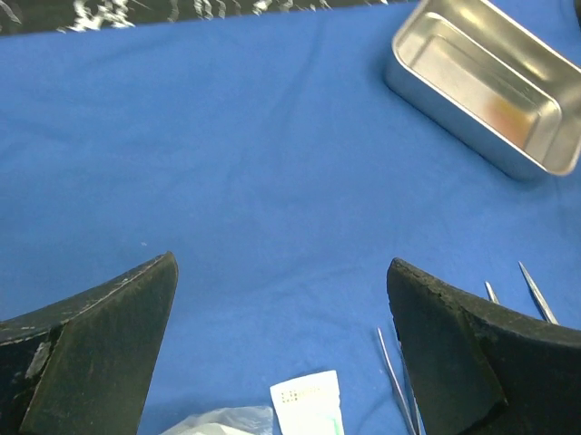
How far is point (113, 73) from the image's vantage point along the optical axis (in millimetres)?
353

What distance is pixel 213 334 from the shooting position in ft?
1.015

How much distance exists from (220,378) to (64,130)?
0.268 metres

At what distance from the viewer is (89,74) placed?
348 mm

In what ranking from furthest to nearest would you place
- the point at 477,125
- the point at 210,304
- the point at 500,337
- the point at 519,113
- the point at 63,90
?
the point at 519,113, the point at 477,125, the point at 63,90, the point at 210,304, the point at 500,337

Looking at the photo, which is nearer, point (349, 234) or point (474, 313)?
point (474, 313)

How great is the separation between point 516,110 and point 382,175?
21.6 centimetres

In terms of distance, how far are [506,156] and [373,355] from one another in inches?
10.31

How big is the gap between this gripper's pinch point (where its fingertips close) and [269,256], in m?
0.188

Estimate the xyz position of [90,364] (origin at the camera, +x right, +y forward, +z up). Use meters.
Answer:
(-0.047, 0.085, -0.035)

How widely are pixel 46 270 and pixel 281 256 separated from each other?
0.665ft

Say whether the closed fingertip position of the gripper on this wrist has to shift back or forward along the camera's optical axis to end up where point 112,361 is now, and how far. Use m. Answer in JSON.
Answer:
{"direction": "back", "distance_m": 0.054}

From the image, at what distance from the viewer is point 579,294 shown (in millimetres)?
392

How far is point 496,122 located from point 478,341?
440mm

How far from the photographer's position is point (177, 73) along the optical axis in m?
0.366

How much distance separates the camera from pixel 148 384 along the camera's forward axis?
4.74 inches

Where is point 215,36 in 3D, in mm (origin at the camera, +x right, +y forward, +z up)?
(-75, 386, 200)

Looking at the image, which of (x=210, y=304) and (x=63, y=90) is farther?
(x=63, y=90)

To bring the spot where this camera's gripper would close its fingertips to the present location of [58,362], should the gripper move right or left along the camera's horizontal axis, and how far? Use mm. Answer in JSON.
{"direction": "left", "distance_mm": 45}

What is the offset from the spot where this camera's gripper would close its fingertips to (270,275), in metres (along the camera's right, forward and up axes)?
(-0.010, 0.183, -0.033)

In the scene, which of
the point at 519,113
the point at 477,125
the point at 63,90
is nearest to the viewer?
the point at 63,90

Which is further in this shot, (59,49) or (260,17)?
(260,17)

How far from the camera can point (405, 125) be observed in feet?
1.327

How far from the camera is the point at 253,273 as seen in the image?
1.081 ft

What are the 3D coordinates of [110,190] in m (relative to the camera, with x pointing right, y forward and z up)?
(-0.159, 0.324, 0.027)

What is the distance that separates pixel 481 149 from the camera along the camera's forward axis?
0.402m

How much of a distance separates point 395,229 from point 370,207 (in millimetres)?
34
